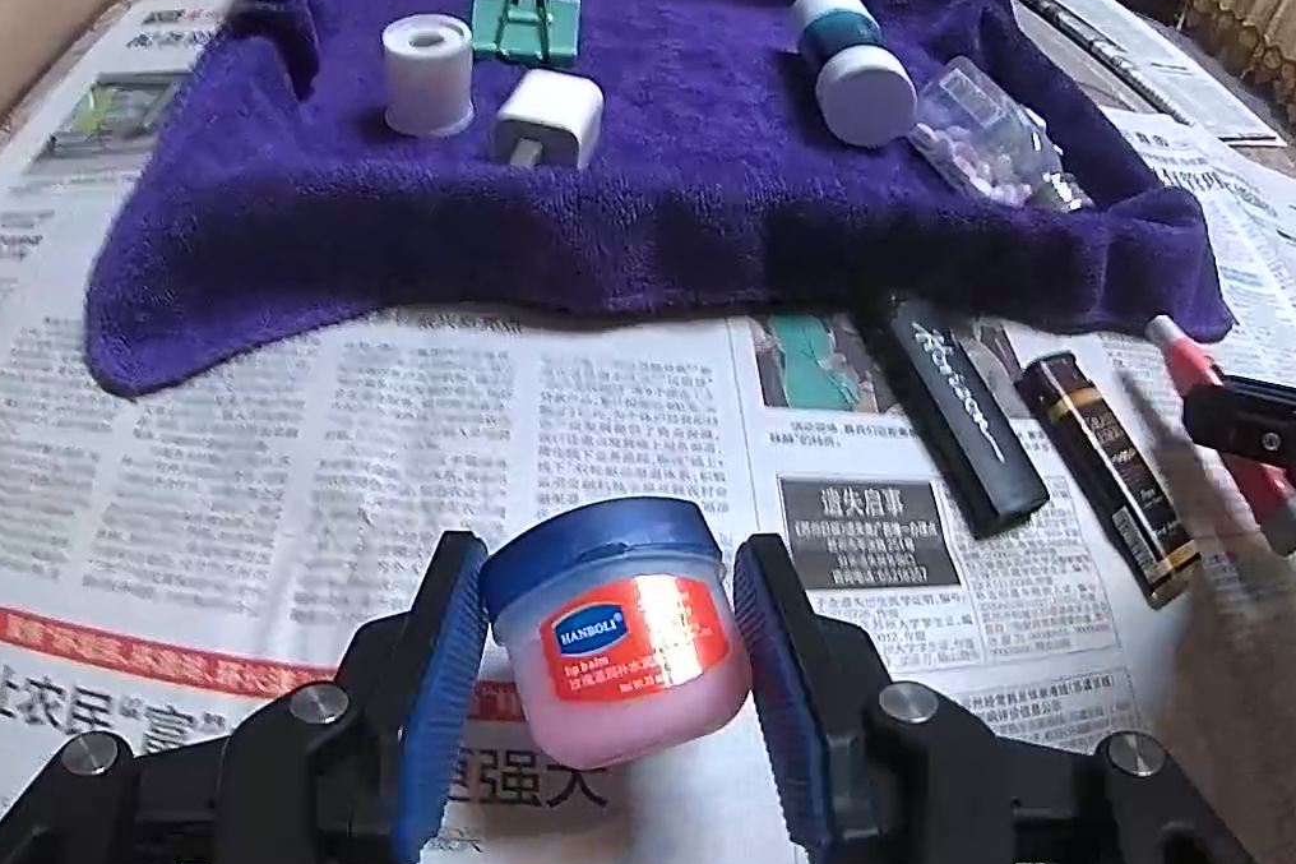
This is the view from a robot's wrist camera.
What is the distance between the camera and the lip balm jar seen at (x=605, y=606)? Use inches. 4.1 in.
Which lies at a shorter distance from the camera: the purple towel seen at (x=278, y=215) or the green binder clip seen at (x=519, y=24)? The purple towel.
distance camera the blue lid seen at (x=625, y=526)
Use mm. 110 mm.
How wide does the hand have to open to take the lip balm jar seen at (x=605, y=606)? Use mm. 32 mm.
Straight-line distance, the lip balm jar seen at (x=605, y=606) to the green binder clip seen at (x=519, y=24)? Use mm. 241 mm.
